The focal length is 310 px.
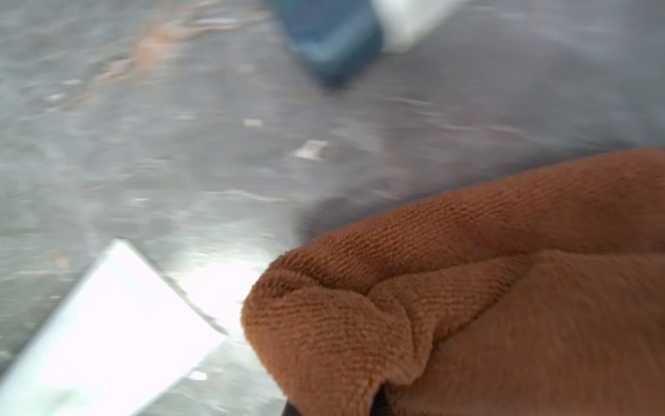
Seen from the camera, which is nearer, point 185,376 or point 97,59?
point 97,59

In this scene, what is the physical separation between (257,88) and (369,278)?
0.212 ft

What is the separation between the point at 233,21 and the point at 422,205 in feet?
0.253

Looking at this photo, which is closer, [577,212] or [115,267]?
[577,212]

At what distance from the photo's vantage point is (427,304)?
3.36 inches

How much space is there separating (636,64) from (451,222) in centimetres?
7.0

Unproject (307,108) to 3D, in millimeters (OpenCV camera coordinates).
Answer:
(-8, -29, 97)

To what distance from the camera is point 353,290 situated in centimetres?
8.9

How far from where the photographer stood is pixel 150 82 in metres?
0.097

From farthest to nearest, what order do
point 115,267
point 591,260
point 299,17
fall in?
point 115,267
point 591,260
point 299,17

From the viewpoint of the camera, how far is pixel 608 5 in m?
0.087

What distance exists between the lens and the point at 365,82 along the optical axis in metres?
0.094

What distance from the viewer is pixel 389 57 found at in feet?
0.303

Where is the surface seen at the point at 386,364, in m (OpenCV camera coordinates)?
(0.013, 0.036, 0.074)

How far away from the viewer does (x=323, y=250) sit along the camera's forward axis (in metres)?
0.089

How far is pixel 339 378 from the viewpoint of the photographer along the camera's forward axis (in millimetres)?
70

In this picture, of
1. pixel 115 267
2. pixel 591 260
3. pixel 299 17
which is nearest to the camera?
pixel 299 17

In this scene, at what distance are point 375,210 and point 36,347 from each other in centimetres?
14.3

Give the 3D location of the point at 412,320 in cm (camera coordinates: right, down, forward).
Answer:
(2.2, 2.9, 8.4)

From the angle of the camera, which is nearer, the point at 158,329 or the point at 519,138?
the point at 519,138

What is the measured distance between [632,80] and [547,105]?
2.5 centimetres

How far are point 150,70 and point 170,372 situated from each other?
0.343 feet

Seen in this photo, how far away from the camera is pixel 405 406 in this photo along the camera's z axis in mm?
84
